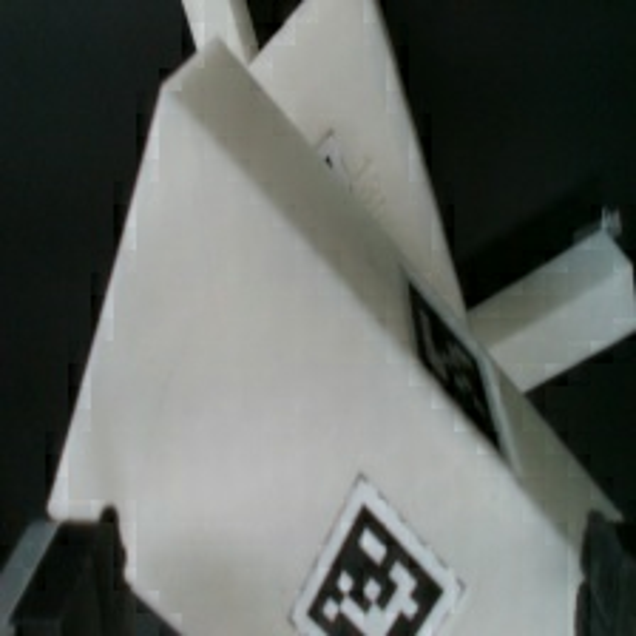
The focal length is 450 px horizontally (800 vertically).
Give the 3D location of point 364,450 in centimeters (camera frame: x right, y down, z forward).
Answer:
(0.8, 1.4, 8.1)

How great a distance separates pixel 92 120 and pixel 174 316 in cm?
21.3

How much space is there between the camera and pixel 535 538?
0.273 ft

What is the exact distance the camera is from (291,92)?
0.356ft

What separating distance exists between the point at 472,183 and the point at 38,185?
250 mm

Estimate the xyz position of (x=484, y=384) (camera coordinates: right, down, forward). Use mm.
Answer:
(35, 9, 97)

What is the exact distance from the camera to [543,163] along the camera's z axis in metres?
0.238

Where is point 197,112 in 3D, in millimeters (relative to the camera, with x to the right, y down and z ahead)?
(-20, -18, 70)

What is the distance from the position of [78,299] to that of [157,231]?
240 mm

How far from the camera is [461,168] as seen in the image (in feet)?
0.796

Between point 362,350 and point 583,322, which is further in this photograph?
point 583,322

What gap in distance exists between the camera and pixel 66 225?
10.59 inches

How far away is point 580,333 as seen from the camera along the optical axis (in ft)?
0.739

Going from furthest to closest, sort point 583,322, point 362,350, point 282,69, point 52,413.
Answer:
point 52,413, point 583,322, point 282,69, point 362,350

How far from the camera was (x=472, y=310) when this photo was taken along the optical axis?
25.9cm

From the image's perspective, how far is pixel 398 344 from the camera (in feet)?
0.251

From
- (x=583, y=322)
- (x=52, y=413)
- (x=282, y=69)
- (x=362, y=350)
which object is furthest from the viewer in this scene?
(x=52, y=413)

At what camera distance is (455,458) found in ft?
0.263

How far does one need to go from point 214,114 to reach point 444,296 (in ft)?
0.222

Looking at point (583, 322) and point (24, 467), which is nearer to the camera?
point (583, 322)

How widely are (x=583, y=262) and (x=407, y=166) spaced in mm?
170

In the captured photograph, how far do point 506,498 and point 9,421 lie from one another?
33.6 cm
